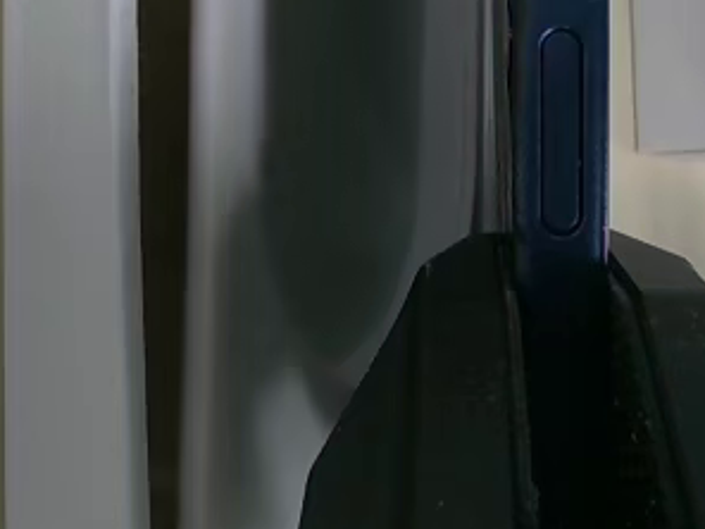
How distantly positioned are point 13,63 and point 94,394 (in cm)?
3.7

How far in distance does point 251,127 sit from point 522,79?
0.092 ft

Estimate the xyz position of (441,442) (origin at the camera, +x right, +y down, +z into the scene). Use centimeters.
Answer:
(0.6, 1.2, 6.4)

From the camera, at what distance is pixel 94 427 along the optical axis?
0.10 metres

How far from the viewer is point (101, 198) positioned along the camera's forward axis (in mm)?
101

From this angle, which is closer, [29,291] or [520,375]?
[520,375]

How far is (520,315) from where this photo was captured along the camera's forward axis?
7.8cm

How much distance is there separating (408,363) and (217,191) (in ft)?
0.12

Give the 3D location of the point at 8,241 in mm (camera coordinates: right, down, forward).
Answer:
(-37, -3, 106)

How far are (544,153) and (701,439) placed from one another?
27mm

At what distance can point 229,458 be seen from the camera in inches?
4.05

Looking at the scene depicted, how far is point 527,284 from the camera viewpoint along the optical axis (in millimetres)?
79

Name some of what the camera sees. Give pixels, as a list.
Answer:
- shallow white cardboard tray (75, 153)

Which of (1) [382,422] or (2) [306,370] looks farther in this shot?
(2) [306,370]

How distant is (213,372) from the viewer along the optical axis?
0.10 m

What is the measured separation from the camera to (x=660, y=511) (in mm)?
61

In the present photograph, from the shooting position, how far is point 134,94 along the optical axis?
3.99 inches
